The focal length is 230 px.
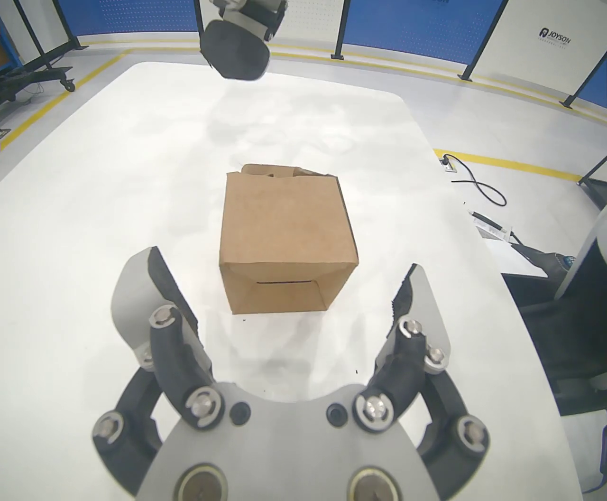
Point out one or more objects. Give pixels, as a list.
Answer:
- carton [284, 228]
- slit [284, 282]

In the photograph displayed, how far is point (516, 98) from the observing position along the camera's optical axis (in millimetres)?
2308

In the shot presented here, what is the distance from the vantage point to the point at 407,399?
6.4 cm

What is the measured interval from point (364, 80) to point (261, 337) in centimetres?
269.3

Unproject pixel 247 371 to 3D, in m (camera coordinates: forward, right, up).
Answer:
(0.163, -0.031, -0.085)

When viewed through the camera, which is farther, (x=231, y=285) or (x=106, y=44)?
(x=106, y=44)

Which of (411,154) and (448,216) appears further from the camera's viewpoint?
(411,154)

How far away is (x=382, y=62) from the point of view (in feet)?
7.891

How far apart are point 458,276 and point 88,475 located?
13.30 inches

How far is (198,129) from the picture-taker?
0.335 metres

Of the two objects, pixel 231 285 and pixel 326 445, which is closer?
pixel 326 445

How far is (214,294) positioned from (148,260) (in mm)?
106

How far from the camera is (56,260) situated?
0.643ft

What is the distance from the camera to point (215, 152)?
0.306 meters

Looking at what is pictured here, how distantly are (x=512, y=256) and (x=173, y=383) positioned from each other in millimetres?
821

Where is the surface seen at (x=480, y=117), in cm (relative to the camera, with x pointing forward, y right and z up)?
(188.1, 168.2, 121.5)

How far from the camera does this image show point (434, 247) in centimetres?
25.1

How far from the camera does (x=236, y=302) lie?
0.166 m
